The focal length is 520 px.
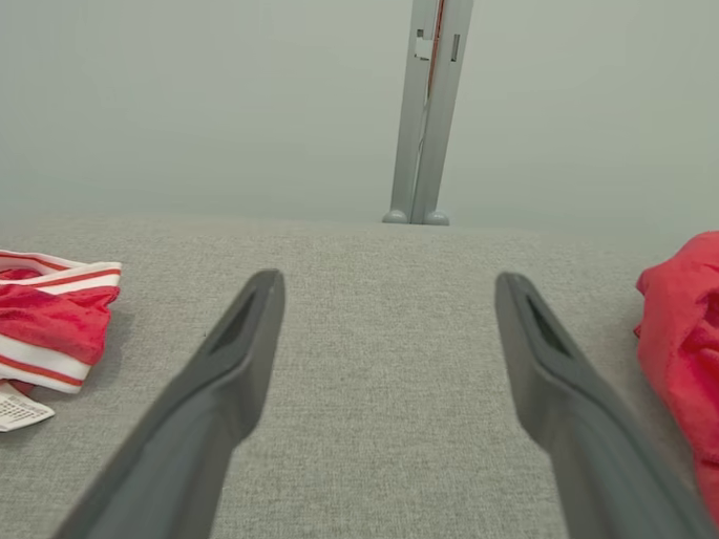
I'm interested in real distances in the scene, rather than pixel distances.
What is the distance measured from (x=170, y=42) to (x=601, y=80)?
0.589 meters

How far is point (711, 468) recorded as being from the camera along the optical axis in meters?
0.218

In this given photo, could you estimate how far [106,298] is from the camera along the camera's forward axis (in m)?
0.272

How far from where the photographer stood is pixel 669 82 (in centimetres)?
72.1

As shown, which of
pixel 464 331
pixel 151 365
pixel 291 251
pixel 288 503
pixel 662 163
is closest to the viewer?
pixel 288 503

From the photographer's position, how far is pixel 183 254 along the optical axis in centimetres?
38.1

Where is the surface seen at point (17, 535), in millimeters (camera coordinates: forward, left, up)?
(196, 131, -102)

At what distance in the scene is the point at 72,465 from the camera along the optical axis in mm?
223

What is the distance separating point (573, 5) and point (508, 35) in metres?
0.092

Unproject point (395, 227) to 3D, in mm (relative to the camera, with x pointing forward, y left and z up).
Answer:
(458, -33, 38)

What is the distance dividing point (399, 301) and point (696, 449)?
18.1cm

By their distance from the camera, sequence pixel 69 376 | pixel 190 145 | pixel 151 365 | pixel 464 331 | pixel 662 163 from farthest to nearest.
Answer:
pixel 662 163 > pixel 190 145 > pixel 464 331 > pixel 151 365 > pixel 69 376

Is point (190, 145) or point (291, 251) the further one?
point (190, 145)

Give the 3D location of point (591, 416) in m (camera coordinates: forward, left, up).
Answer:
(0.072, -0.033, -0.021)

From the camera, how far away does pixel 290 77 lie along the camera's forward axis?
26.76 inches

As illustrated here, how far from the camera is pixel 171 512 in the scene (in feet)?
0.211

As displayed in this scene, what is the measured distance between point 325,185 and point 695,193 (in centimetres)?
60.7

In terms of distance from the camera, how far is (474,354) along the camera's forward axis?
0.980 ft

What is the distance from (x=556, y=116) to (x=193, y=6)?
0.515 m

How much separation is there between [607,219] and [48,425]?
82.7 centimetres

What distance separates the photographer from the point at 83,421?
0.242 meters

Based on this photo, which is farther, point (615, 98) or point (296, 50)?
point (615, 98)

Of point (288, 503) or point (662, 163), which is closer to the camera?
point (288, 503)
